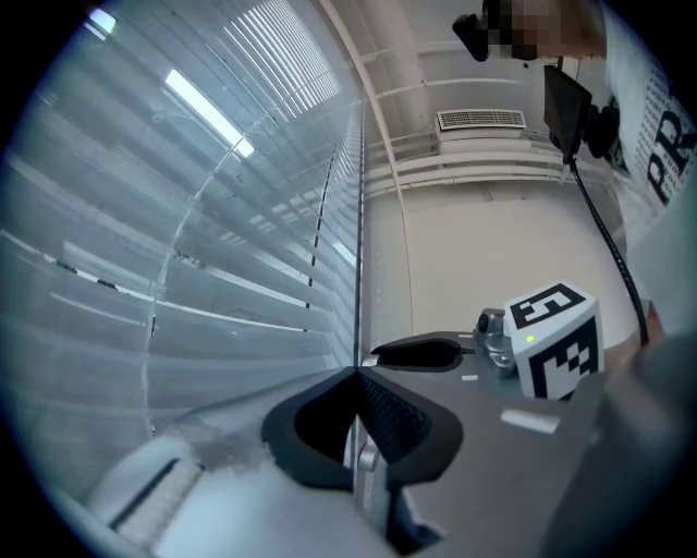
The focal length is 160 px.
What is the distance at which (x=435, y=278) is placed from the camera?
1572mm

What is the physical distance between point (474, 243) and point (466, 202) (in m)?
0.623

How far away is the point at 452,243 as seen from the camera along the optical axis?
1.622m

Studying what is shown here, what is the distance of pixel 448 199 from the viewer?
5.941 feet

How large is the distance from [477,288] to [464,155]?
54.97 inches

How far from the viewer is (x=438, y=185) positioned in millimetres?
1926

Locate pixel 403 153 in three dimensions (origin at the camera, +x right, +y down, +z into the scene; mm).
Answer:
(664, -1624, 1736)

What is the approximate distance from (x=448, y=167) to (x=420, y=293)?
144.8cm

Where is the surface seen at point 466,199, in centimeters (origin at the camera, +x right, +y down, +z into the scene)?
(147.1, -102.9, 172.5)

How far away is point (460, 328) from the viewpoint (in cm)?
134.3

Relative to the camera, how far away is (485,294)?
1.347 meters

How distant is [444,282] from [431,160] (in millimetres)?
1280

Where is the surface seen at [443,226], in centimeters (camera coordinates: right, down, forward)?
(107.9, -63.5, 172.2)

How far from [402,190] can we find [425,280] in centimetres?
135.9

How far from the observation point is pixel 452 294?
1.463 meters

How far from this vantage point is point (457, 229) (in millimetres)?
1653

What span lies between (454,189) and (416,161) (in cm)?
81.2

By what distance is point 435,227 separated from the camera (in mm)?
1754
